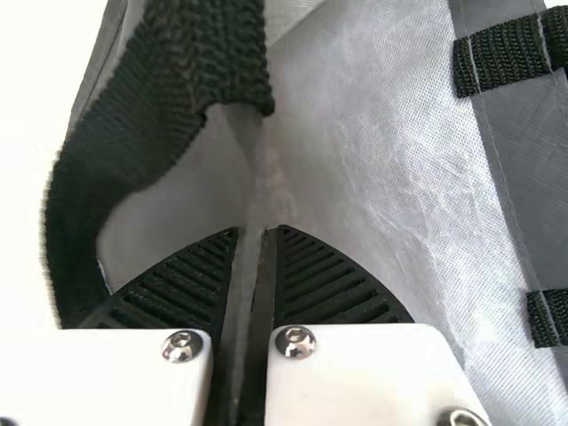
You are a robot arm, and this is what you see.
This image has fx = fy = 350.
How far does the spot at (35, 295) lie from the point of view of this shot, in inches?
The range from the camera to the spot at (35, 295) is 13.3 in.
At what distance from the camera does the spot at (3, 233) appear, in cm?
In camera coordinates, the spot at (3, 233) has a depth of 32.8 cm.
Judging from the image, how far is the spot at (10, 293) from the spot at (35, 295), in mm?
The vector from the spot at (10, 293) to the spot at (35, 295) has a length of 21 mm.
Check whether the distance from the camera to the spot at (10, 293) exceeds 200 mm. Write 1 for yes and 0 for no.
1
